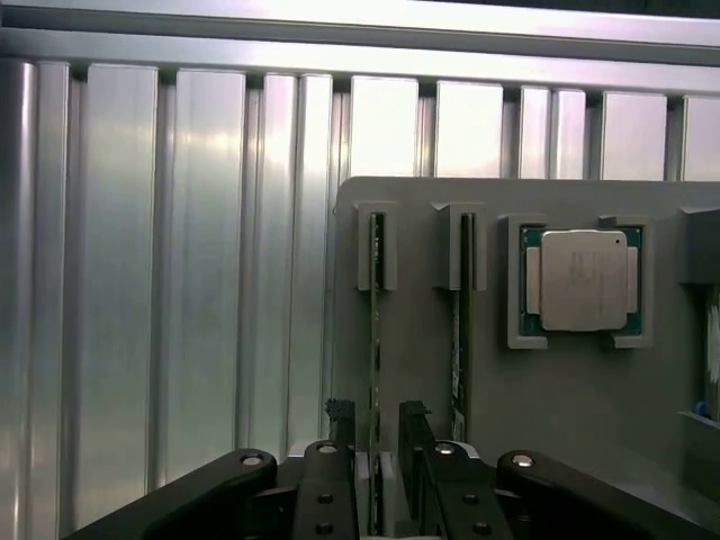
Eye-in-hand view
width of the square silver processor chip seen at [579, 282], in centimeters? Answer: ~3.8 cm
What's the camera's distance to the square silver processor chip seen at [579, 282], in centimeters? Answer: ~18.7 cm
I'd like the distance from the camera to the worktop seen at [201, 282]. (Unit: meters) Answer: ~0.203 m
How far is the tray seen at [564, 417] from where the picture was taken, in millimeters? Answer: ~202 mm
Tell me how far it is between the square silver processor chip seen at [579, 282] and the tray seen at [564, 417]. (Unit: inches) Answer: ~2.5 in
